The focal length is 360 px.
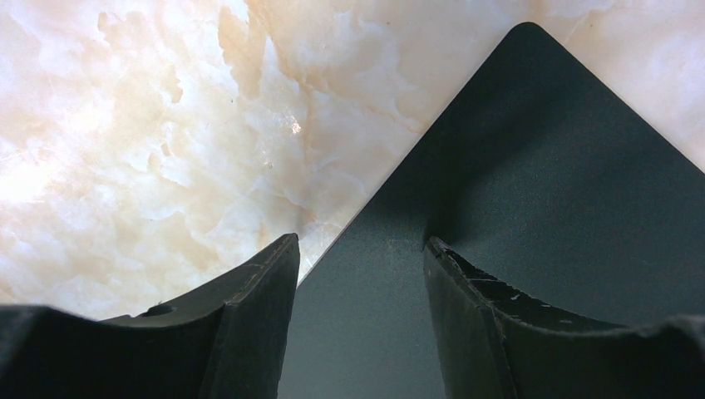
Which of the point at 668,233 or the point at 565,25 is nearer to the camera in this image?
the point at 565,25

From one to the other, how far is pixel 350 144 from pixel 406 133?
0.071 ft

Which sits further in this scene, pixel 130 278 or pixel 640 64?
pixel 130 278

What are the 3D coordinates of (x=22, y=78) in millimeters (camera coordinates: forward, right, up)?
(135, -128, 46)

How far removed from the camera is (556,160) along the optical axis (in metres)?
0.134

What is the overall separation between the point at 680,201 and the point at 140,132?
0.212 metres

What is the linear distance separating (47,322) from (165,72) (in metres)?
0.118

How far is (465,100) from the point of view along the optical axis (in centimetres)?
12.7

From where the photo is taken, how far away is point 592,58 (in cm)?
11.8

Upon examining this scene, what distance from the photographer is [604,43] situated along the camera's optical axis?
115mm

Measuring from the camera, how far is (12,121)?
143 millimetres

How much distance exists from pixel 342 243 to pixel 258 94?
0.230 ft

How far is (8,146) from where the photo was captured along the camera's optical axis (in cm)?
14.8

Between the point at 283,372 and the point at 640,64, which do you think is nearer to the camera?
the point at 640,64

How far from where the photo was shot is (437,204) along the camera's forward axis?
0.476ft

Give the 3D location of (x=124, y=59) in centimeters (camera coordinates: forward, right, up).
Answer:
(12.9, -8.5, 5.1)

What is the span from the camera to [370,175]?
0.466 ft
